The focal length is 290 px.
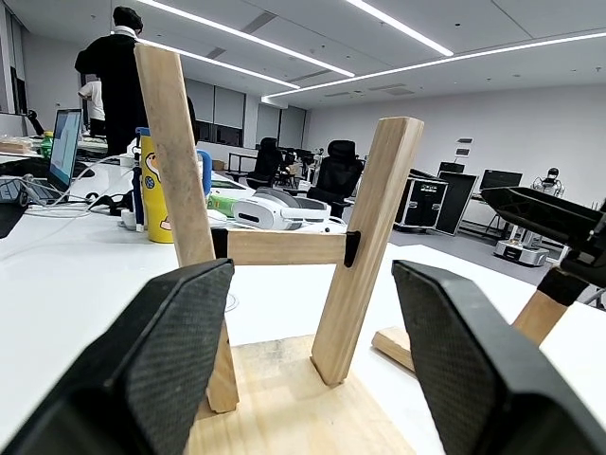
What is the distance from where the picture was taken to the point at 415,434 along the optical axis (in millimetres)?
224

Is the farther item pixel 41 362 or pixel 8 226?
pixel 8 226

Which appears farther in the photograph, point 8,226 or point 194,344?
point 8,226

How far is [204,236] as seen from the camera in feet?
0.540

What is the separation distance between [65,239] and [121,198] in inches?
11.42

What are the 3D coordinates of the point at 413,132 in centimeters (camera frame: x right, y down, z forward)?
(7.5, -8.3, 20.5)

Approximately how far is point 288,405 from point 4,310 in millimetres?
325

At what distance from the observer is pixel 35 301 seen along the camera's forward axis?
322 mm

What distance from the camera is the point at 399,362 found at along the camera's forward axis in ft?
0.991

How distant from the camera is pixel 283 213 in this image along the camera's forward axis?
69.4cm

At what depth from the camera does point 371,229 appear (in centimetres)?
21.7

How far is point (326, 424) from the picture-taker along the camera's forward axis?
0.196 meters

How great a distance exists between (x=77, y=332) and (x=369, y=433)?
0.288 m

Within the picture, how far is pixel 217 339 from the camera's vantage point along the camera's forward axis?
8.7 centimetres

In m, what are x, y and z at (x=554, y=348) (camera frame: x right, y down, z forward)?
(0.325, 0.133, 0.379)

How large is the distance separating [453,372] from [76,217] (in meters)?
0.818

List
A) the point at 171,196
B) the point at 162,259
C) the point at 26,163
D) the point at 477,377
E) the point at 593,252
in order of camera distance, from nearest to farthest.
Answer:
the point at 477,377
the point at 171,196
the point at 593,252
the point at 162,259
the point at 26,163

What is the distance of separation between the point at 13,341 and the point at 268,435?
0.257m

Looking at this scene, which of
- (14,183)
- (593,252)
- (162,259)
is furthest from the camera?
(14,183)

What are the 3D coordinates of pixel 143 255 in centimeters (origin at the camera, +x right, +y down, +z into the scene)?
(-28.5, 1.3, 49.5)

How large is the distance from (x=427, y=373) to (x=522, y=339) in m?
0.026

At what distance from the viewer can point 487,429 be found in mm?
53

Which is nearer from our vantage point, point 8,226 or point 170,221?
point 170,221
